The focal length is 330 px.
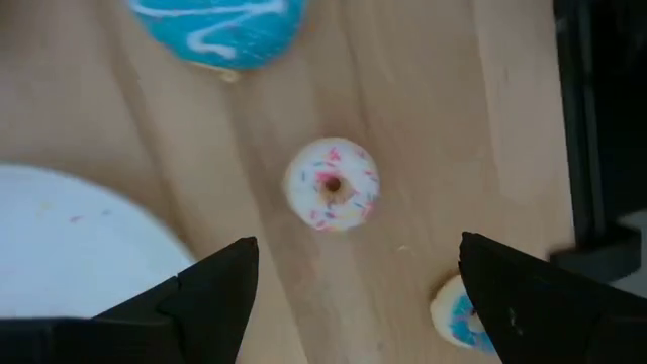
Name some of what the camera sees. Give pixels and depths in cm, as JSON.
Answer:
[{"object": "tiny donut", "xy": [332, 186], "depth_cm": 17.8}]

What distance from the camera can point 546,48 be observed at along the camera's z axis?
0.180 meters

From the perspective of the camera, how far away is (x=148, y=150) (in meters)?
0.173

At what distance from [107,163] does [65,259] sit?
0.059 metres

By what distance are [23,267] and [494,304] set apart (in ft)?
0.747

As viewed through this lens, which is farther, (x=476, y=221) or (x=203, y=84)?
(x=476, y=221)

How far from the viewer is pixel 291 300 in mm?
199

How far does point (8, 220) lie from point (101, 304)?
64 millimetres

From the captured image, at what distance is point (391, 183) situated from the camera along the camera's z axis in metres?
0.189

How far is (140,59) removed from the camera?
0.535 ft

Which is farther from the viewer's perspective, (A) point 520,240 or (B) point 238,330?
(A) point 520,240

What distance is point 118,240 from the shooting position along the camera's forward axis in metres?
0.176

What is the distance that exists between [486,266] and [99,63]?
0.630 feet

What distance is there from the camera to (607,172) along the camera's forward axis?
0.199 metres

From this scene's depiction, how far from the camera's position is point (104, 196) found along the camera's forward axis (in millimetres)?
163

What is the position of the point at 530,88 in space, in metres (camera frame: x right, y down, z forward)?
(0.116, -0.055, 0.184)

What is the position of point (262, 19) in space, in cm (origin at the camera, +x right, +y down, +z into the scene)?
(-2.7, -7.1, 13.9)

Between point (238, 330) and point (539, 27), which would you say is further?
point (539, 27)
